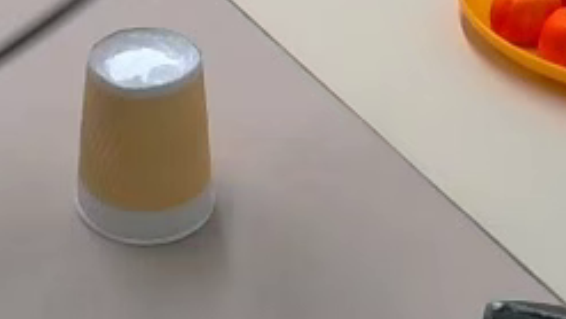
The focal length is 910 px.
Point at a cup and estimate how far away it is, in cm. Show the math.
Pixel: (147, 191)
Edge pixels: (146, 28), (146, 244)
Size in the image = 244 - 28 = 216 px
Actual size ≈ 10.0 cm
Distance from the camera = focal length · actual size / size in the image = 910 · 10.0 / 216 = 42.1 cm
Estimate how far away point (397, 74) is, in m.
0.55
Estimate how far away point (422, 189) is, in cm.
47.0
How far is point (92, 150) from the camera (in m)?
0.41
